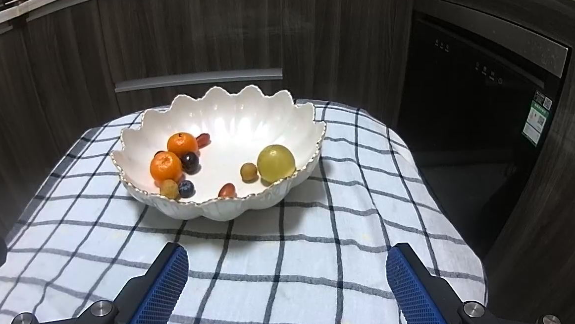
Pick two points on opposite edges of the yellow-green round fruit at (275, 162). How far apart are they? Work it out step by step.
True span: about 4.6 cm
Opposite edges: (257, 170), (293, 155)
Span in the image = sqrt((293 - 257)^2 + (170 - 155)^2) = 39 px
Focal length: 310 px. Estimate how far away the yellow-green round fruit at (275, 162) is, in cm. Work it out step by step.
Depth = focal length * true span / span in the image = 310 * 4.6 / 39 = 36.6 cm
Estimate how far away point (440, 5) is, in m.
0.633
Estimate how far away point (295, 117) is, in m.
0.452
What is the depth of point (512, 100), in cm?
43.6
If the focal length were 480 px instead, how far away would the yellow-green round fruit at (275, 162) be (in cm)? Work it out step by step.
Depth = focal length * true span / span in the image = 480 * 4.6 / 39 = 56.6 cm
